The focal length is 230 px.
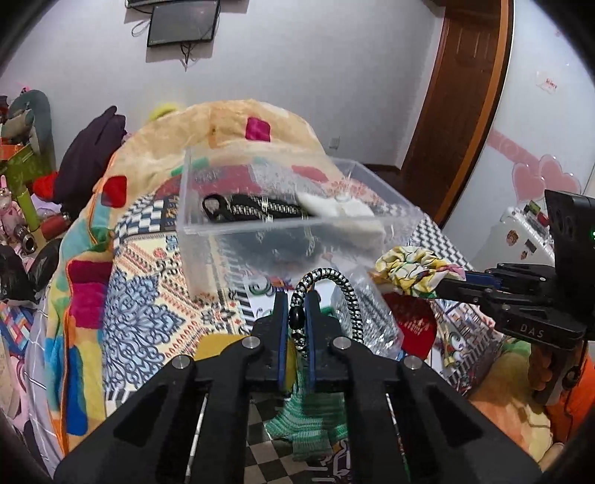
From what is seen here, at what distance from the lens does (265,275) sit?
205 mm

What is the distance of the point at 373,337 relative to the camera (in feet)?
0.498

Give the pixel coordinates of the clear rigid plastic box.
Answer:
(208, 223)

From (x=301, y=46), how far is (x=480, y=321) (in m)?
1.691

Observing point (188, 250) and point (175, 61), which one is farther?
point (175, 61)

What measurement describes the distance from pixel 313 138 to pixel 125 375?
86.0cm

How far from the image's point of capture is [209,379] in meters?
0.062

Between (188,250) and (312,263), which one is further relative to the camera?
(312,263)

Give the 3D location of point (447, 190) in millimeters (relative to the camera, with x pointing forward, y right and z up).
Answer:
(1692, 1327, 441)

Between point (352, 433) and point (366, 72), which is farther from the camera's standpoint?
point (366, 72)

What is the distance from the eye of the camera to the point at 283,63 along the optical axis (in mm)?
1182

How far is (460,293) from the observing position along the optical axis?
0.488 feet

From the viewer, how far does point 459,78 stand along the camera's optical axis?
4.063 ft

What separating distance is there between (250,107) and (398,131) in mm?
1852

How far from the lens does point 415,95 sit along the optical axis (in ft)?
5.569

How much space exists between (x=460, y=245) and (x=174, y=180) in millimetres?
1457

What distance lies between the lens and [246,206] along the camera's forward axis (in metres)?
0.229

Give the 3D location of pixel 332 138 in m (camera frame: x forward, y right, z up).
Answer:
(1.757, 0.283, 0.848)
